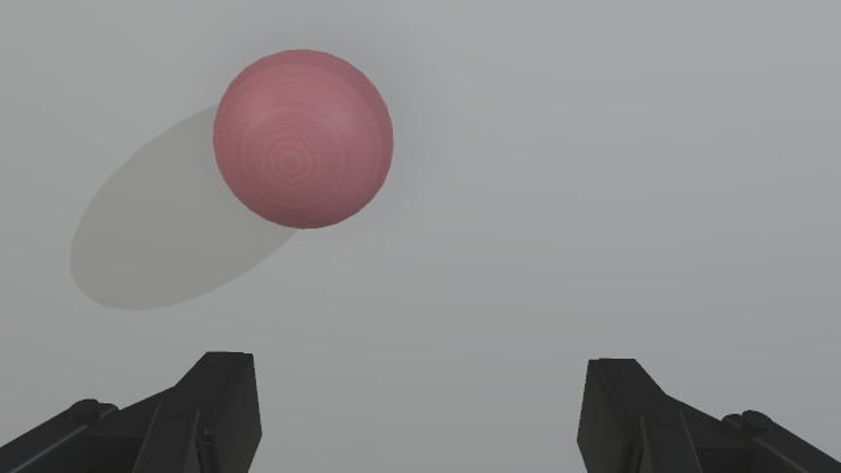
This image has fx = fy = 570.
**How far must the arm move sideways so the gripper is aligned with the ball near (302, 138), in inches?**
1.7 in left.

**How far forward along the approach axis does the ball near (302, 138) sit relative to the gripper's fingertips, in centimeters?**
9.8 cm.

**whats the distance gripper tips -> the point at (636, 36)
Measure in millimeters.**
211 mm.

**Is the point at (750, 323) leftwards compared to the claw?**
No.

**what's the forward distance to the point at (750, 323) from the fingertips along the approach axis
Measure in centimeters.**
17.8 cm.

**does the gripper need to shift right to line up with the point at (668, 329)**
Yes.

